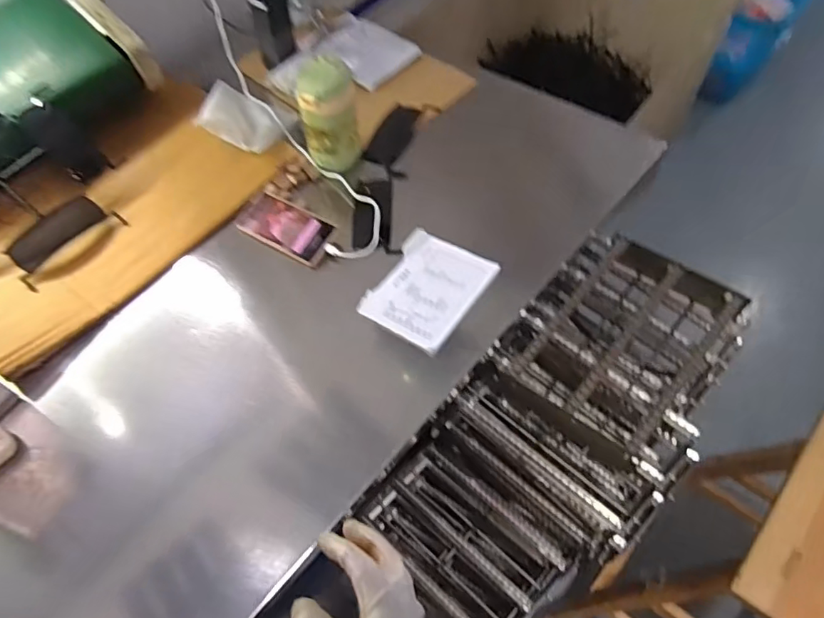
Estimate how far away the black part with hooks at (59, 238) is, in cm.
83.9
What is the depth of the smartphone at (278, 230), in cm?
83.6
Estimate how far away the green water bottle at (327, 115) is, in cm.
85.6
